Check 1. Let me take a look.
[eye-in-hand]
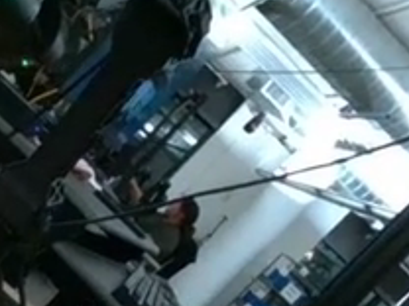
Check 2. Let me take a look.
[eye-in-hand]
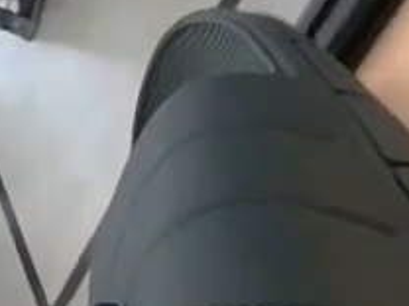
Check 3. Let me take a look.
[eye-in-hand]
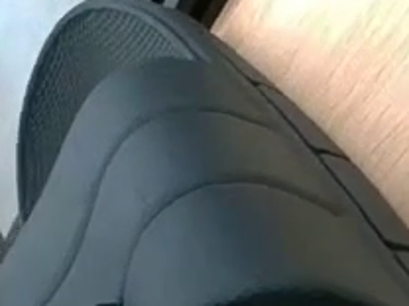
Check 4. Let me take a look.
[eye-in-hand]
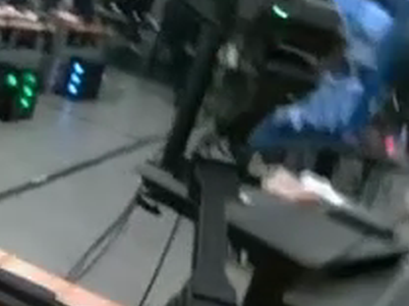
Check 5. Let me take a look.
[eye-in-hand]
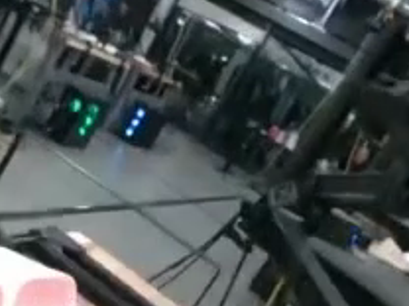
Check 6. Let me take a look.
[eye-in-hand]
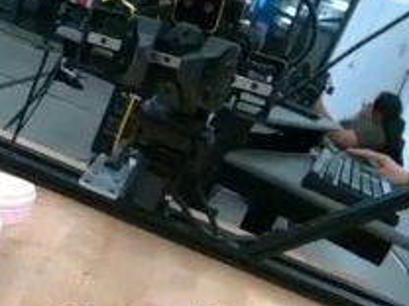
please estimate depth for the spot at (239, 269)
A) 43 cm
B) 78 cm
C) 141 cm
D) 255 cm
B

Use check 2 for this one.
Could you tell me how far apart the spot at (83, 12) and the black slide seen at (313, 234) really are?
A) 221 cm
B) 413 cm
A

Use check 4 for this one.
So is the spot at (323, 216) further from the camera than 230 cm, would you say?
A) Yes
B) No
B

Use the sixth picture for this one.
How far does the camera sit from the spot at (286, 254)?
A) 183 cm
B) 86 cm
B

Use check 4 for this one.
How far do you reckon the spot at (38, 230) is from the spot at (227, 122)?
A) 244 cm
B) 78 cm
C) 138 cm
A

